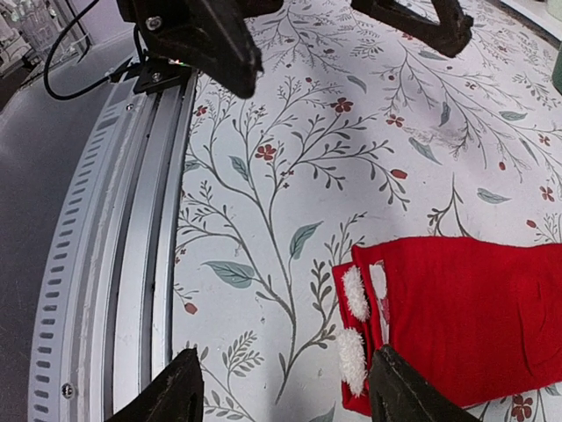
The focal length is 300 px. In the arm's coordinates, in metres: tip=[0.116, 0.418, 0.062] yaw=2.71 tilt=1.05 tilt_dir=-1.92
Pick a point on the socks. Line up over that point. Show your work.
Socks: at (465, 308)
Spot straight below the gripper: (301, 371)
Error right in the image ~ 0.084 m
Error up in the image ~ 0.019 m
Image right, in the arm's axes = (cos(yaw), sin(yaw)) = (cos(2.71), sin(2.71)) = (-0.908, 0.418)
Image up, in the arm's axes = (-sin(yaw), cos(yaw)) = (-0.418, -0.908)
Move = error right * image right + error up * image up = 0.084 * (-0.908, 0.418) + 0.019 * (-0.418, -0.908) = (-0.084, 0.018) m
New position = tip + move = (0.116, 0.418) + (-0.084, 0.018) = (0.032, 0.436) m
Distance to move = sqrt((-0.084)**2 + 0.018**2) = 0.086 m
Lined up before moving (within 0.02 m)? 0.086 >= 0.02, so no
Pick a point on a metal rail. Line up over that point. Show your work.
Metal rail: at (132, 220)
Spot straight below the gripper: (301, 371)
Error right in the image ~ -0.121 m
Error up in the image ~ 0.102 m
Image right, in the arm's axes = (cos(yaw), sin(yaw)) = (cos(2.71), sin(2.71)) = (-0.908, 0.418)
Image up, in the arm's axes = (-sin(yaw), cos(yaw)) = (-0.418, -0.908)
Move = error right * image right + error up * image up = -0.121 * (-0.908, 0.418) + 0.102 * (-0.418, -0.908) = (0.067, -0.143) m
New position = tip + move = (0.116, 0.418) + (0.067, -0.143) = (0.183, 0.275) m
Distance to move = sqrt(0.067**2 + (-0.143)**2) = 0.158 m
Lined up before moving (within 0.02 m)? 0.158 >= 0.02, so no
